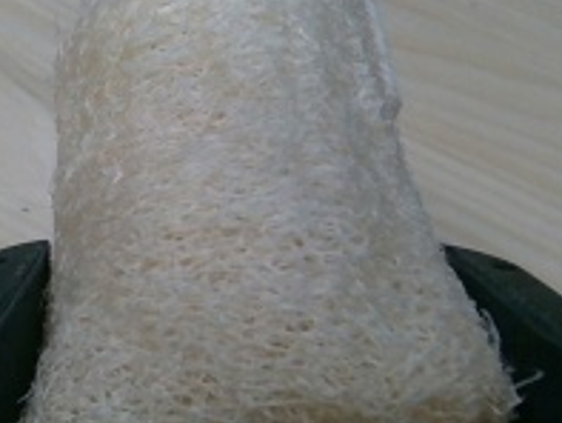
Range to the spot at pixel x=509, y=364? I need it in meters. Close to 0.083 m.
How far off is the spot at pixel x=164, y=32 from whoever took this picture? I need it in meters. Estimated at 0.083 m.
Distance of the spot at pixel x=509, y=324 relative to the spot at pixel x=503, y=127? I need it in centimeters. approx 15.2 cm
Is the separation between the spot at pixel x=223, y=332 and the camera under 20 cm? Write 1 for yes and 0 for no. 1
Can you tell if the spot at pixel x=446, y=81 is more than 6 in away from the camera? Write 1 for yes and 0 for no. 1
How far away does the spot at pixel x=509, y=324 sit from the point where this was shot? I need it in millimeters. 83 mm.
